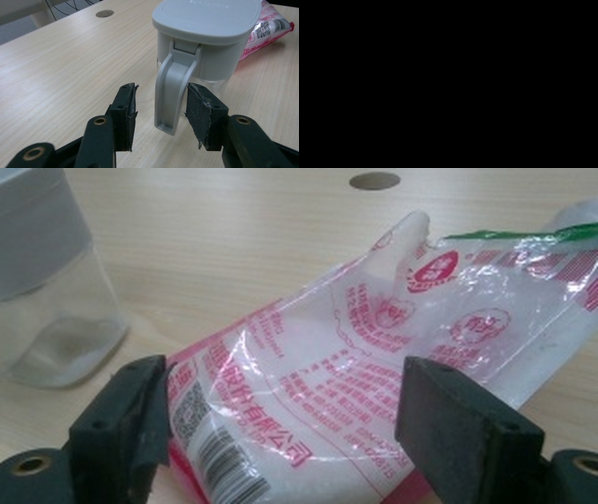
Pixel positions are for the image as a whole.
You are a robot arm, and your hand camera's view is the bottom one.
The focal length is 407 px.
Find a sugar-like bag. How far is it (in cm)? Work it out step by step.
Location: (356, 383)
Opposite edges: (199, 501), (592, 200)
Size in the image = √((592 − 199)² + (501 − 200)²) = 495 px
Real size ≈ 19.5 cm
Depth = focal length × real size / size in the image = 407 × 19.5 / 495 = 16.0 cm
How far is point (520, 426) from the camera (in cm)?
6.6
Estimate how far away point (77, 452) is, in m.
0.068
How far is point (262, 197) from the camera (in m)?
0.417
